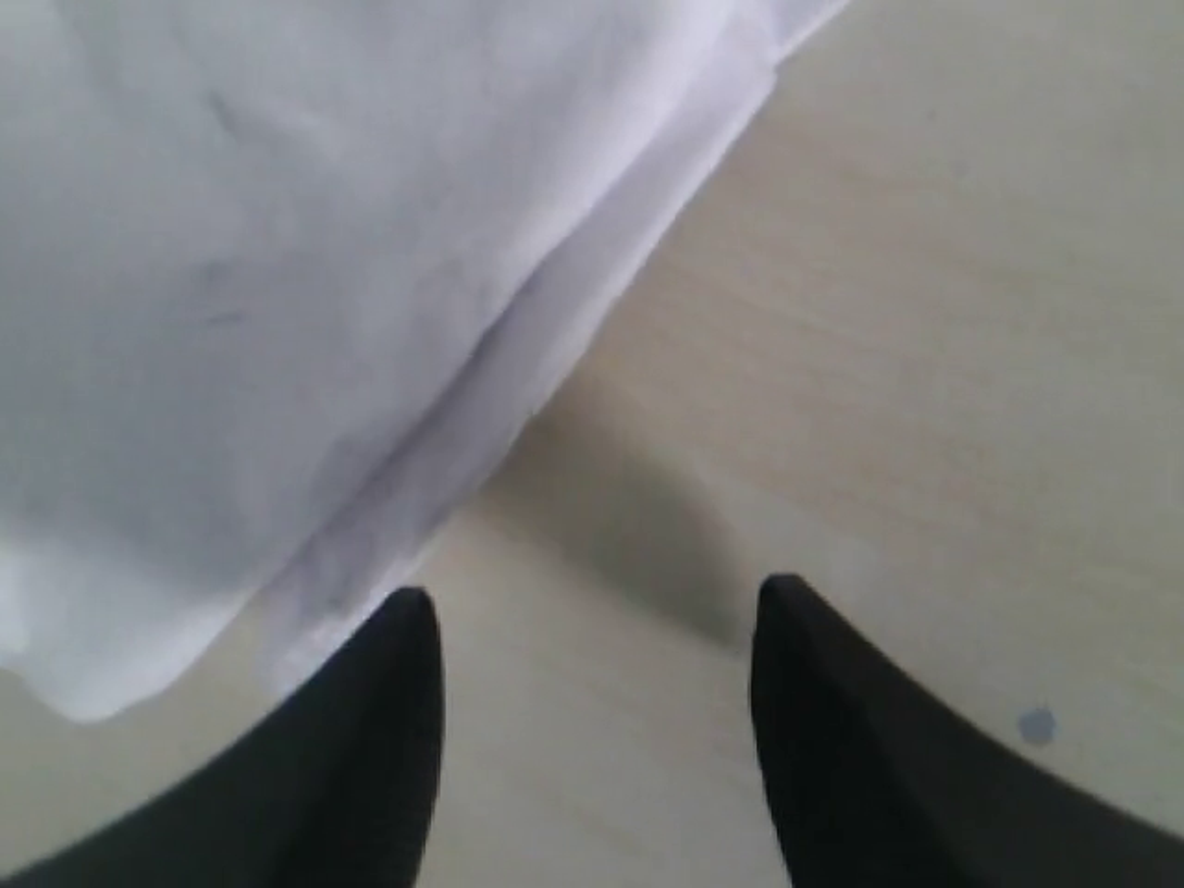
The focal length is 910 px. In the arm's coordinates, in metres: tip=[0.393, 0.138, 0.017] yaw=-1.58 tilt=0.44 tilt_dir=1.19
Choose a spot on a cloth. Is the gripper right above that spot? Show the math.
Cloth: at (319, 239)
Spot straight below the gripper: (647, 610)
Error right in the image ≈ -0.057 m
Error up in the image ≈ 0.052 m
Image right, in the arm's axes = (cos(yaw), sin(yaw)) = (cos(-1.58), sin(-1.58)) = (-0.009, -1.000)
Image up, in the arm's axes = (-sin(yaw), cos(yaw)) = (1.000, -0.009)
Move = error right × image right + error up × image up = -0.057 × (-0.009, -1.000) + 0.052 × (1.000, -0.009) = (0.053, 0.057) m
New position = tip + move = (0.393, 0.138) + (0.053, 0.057) = (0.446, 0.195) m
Length of the move = √(0.053² + 0.057²) = 0.078 m
Lined up (within 0.02 m)? 0.078 ≥ 0.02, so no
